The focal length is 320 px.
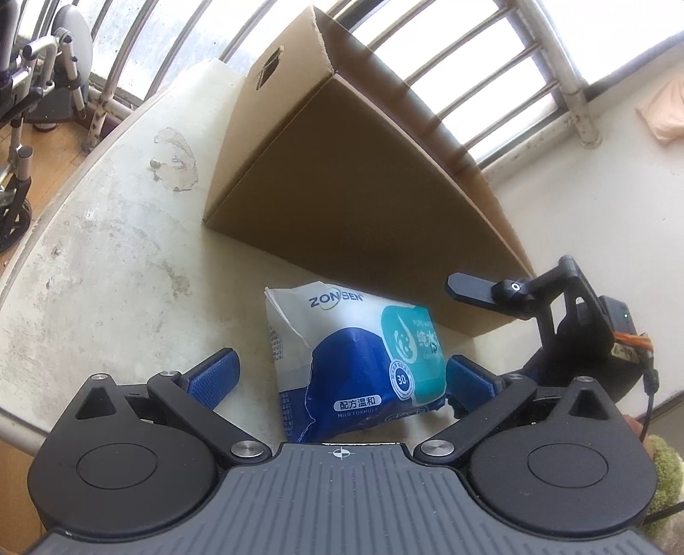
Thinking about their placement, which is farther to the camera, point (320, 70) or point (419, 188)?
point (419, 188)

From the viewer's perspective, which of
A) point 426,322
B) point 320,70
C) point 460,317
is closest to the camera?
point 320,70

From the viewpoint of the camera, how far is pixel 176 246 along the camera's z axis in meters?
0.16

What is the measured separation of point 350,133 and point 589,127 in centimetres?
85.2

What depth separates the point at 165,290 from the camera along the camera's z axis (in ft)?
0.48

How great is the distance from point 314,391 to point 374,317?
45 mm

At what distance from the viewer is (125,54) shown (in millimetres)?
442

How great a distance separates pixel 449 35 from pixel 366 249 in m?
0.64

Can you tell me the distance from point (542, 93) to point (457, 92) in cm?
23.8

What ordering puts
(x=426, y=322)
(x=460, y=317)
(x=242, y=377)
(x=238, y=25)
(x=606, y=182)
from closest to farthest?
(x=242, y=377) < (x=426, y=322) < (x=460, y=317) < (x=238, y=25) < (x=606, y=182)

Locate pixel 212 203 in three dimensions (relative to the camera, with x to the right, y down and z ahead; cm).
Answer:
(-7.8, -4.9, 17.6)

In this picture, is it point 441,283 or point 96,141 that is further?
point 96,141

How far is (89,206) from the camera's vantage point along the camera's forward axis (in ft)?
0.41

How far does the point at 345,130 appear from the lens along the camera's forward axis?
135 millimetres

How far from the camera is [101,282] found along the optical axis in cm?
11.9

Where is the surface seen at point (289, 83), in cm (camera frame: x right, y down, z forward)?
(-3.1, -11.4, 15.3)

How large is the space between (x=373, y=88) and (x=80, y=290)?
0.39 m

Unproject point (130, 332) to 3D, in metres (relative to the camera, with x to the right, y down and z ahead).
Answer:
(-0.098, 0.022, 0.122)

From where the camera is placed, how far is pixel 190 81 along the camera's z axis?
0.744 feet

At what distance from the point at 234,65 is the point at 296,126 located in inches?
24.42

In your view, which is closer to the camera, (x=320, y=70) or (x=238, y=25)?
(x=320, y=70)

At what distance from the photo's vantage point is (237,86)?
0.919 ft

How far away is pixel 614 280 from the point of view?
1.700 ft
